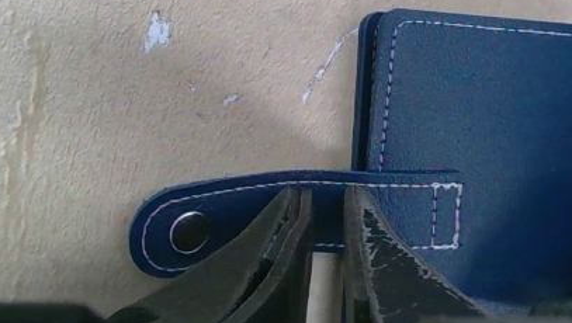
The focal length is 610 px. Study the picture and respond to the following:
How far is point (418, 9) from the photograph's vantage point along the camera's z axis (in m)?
0.15

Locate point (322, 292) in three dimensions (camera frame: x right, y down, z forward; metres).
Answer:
(0.010, 0.035, 0.166)

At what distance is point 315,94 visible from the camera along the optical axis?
15.4 centimetres

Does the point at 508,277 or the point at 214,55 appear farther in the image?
the point at 508,277

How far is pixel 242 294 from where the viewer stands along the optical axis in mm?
85

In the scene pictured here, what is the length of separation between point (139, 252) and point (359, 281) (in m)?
0.07

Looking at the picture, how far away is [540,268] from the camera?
0.17 metres

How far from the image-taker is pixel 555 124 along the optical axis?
0.16 metres

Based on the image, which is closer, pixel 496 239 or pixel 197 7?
pixel 197 7

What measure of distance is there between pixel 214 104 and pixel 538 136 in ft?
0.29

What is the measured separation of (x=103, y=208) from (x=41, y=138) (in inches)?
0.78

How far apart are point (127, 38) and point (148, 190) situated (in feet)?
0.11

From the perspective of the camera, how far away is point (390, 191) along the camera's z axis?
15.2 cm

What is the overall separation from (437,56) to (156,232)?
8.0 cm

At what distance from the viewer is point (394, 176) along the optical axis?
15.1cm

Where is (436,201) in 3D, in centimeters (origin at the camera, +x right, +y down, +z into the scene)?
(3.9, 1.0, 15.5)

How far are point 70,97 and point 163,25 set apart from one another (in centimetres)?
2.4

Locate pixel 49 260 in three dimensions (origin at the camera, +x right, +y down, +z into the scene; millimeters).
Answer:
(-49, 20, 135)

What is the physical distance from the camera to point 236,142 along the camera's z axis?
147 mm

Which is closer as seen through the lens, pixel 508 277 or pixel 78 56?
pixel 78 56

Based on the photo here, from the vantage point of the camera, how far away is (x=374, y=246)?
103mm
